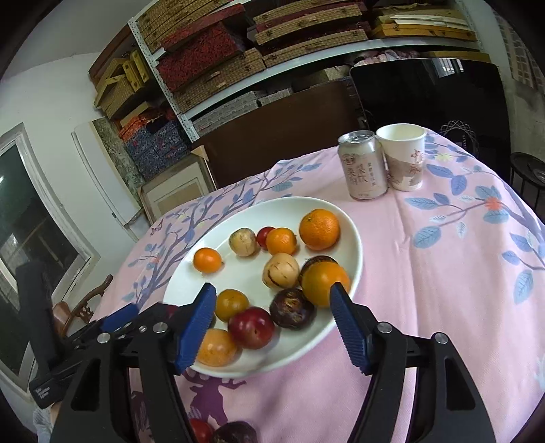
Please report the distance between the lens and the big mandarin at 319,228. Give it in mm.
220 millimetres
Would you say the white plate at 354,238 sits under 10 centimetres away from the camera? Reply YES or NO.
NO
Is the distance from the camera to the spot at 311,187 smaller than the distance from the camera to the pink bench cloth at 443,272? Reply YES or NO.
NO
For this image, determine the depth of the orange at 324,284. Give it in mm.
154 millimetres
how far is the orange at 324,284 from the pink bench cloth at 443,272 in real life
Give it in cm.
12 centimetres
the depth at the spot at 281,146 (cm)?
101 centimetres
